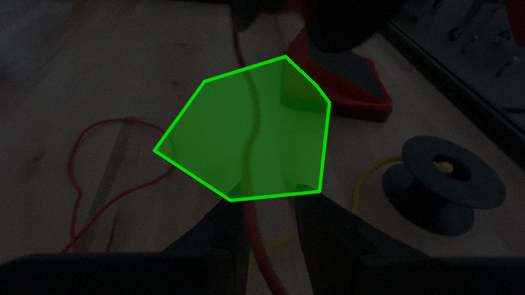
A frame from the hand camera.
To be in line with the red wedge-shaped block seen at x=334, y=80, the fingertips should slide 7 cm right.
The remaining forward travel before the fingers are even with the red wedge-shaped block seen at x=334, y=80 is 18 cm.
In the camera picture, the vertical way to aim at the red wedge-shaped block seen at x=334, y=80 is up.
